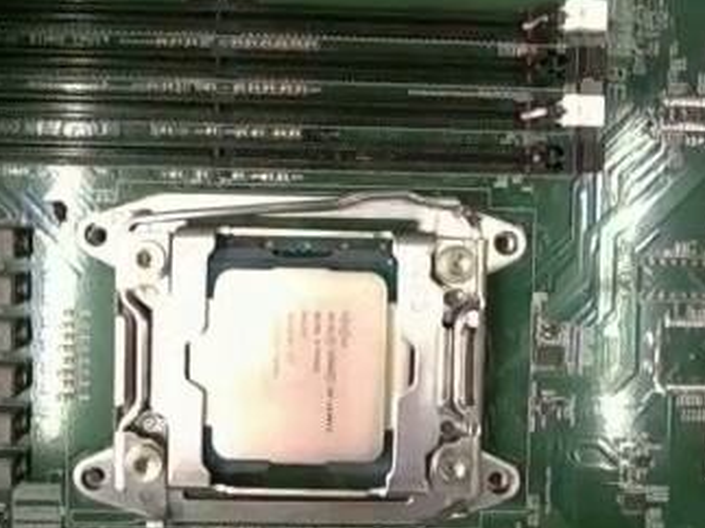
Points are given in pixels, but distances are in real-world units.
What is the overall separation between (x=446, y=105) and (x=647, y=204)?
0.053 m

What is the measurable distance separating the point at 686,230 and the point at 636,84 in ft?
0.119

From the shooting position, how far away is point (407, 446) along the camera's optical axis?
195mm

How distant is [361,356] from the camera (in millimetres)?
192

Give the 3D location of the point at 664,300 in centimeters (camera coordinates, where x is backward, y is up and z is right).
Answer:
(-20.4, -0.8, 7.3)

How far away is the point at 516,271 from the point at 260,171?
0.208 ft

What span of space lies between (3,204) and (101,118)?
0.030 metres

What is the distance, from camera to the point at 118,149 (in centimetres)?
19.4

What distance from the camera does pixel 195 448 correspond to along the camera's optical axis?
19.3cm

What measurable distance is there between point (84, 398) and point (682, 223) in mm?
145

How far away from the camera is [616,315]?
0.669 feet

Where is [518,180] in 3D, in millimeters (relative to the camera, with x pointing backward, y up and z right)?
(-200, 20, 38)

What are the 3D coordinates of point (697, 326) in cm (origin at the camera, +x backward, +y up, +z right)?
(-20.5, -1.5, 8.1)

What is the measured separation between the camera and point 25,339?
7.69 inches

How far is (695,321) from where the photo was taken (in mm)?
205

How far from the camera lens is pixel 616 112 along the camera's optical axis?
20.1cm

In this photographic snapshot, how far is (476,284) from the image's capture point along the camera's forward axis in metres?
0.196

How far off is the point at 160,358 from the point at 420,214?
0.219 ft
